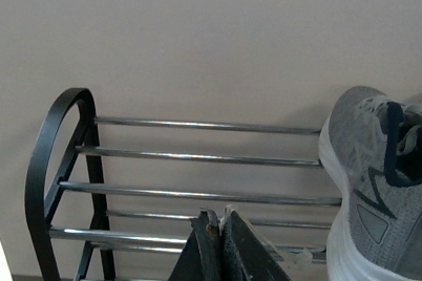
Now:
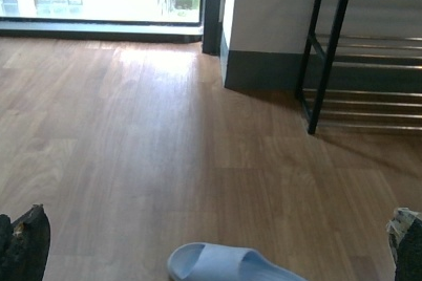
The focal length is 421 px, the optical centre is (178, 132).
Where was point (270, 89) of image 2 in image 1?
hidden
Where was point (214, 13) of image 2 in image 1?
hidden
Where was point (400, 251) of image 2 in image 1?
on the gripper
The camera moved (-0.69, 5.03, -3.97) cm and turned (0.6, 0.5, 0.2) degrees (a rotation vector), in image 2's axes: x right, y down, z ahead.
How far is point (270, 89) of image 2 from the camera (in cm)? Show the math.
Same point in image 1: hidden, so can't triangulate
Depth by eye ~ 123.1 cm
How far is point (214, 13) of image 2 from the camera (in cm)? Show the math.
Same point in image 1: hidden, so can't triangulate
Depth by eye ~ 142.0 cm
